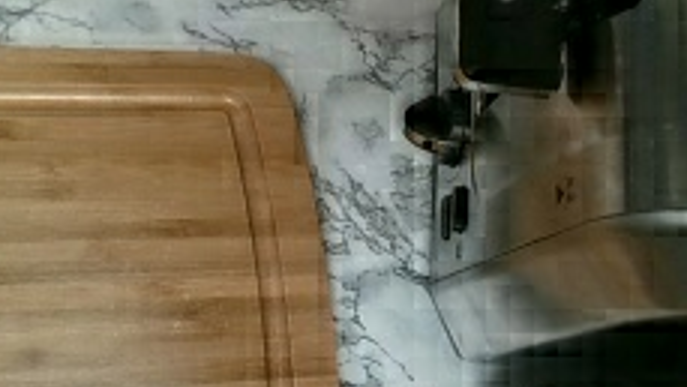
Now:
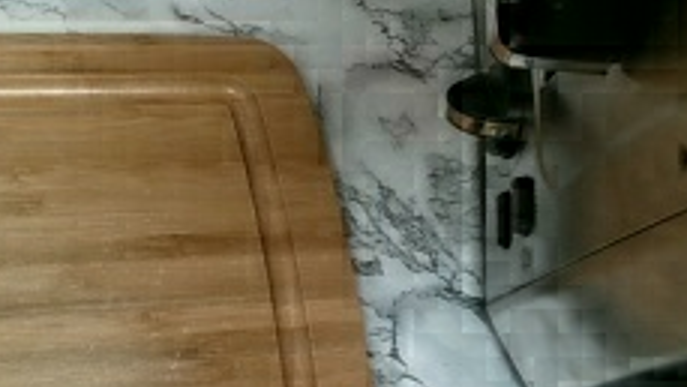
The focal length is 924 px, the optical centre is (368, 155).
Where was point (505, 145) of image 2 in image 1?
[450, 158]
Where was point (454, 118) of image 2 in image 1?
[409, 134]
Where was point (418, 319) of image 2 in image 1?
[377, 292]
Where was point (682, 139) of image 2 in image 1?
[558, 181]
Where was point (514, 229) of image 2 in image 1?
[452, 227]
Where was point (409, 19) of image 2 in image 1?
[382, 38]
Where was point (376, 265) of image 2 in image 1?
[344, 246]
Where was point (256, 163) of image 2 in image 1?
[248, 161]
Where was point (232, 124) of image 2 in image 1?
[229, 128]
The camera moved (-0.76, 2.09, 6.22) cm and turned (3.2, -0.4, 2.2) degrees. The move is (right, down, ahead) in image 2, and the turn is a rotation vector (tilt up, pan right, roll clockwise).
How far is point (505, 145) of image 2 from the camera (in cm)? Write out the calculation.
Same point in image 1: (450, 158)
Lens distortion: small
Corrected for the turn = (450, 158) rotated by (-3.2, 0.4, -2.2) degrees = (458, 206)
Disparity in y = 206 - 145 = 61 px
Pixels from centre = 206 - 155 = 51 px
Depth = (focal length * move down - pixels from centre * move ahead) / disparity = (924 * 2.09 - 51 * 6.22) / 61 = (1931.16 - 317.22) / 61 = 1613.94 / 61 = 26.5 cm
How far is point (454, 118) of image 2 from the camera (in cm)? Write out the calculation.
Same point in image 1: (409, 134)
Lens distortion: small
Corrected for the turn = (409, 134) rotated by (-3.2, 0.4, -2.2) degrees = (416, 184)
Disparity in y = 184 - 118 = 66 px
Pixels from centre = 184 - 155 = 29 px
Depth = (focal length * move down - pixels from centre * move ahead) / disparity = (924 * 2.09 - 29 * 6.22) / 66 = (1931.16 - 180.38) / 66 = 1750.78 / 66 = 26.5 cm
